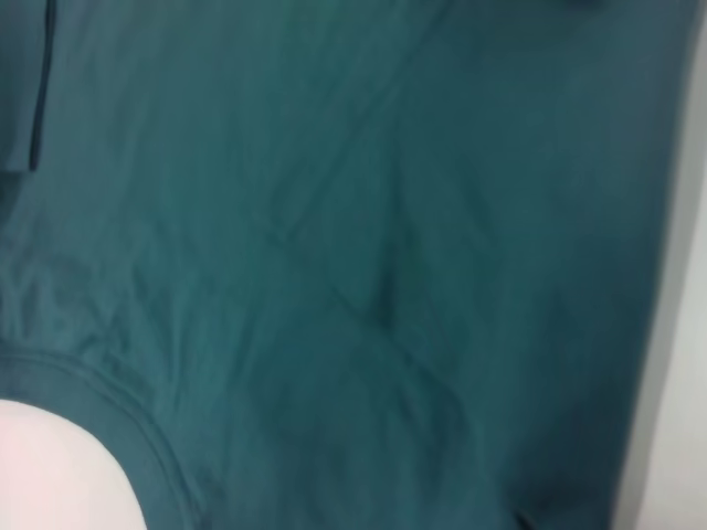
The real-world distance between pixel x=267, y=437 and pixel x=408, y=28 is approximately 0.17 m.
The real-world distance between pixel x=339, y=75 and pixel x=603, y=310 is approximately 0.14 m.
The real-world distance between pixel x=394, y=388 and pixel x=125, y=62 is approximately 0.23 m.
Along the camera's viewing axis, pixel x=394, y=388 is 0.24 m out.
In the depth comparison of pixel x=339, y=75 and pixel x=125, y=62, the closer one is pixel x=339, y=75.
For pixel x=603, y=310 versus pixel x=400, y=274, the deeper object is pixel x=400, y=274.
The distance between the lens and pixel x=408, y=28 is 0.25 m.
